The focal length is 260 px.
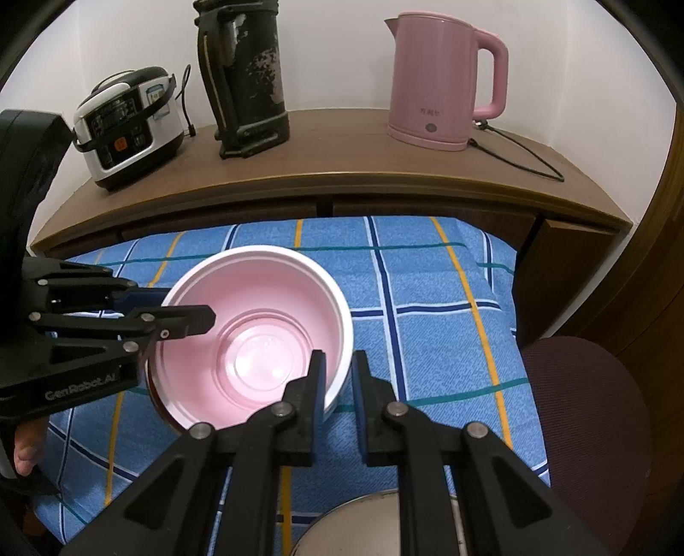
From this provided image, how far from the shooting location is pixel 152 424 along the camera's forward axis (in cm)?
15.2

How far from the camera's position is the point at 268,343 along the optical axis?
17.6cm

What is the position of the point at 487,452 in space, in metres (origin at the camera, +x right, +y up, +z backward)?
(0.043, -0.046, -0.054)

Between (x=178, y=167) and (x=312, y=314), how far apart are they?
0.378 meters

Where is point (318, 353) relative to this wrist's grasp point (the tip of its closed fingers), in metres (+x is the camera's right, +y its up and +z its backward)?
(-0.008, 0.008, 0.013)

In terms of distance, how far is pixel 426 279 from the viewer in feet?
0.763

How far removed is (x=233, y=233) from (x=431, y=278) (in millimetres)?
224

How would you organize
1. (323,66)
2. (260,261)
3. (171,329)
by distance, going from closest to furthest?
1. (171,329)
2. (260,261)
3. (323,66)

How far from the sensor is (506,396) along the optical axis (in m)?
0.160

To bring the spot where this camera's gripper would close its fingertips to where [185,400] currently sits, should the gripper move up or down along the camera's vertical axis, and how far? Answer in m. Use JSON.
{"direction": "down", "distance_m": 0.026}

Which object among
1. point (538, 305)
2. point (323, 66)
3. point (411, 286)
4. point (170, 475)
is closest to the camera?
point (170, 475)

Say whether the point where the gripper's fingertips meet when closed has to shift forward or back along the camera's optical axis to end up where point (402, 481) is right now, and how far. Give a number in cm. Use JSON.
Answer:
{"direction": "back", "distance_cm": 7.2}

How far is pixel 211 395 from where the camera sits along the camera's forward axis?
14.3 centimetres

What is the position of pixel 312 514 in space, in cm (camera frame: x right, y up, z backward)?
(-1.4, -14.0, -11.9)

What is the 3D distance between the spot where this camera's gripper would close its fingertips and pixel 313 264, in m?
0.058

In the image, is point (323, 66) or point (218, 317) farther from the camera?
point (323, 66)

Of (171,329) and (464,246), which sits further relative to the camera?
(464,246)

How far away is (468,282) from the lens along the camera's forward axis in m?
0.229

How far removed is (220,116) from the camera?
27.6cm

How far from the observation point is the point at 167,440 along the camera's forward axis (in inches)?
5.72

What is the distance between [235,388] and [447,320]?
6.88 inches

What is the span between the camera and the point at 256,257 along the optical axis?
16.0cm

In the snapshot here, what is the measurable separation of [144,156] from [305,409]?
47.1 cm

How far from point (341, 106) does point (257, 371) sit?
24.90 inches

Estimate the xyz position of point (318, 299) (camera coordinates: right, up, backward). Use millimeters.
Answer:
(-9, -4, -155)

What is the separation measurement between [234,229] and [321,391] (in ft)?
0.832

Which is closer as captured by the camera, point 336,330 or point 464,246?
point 336,330
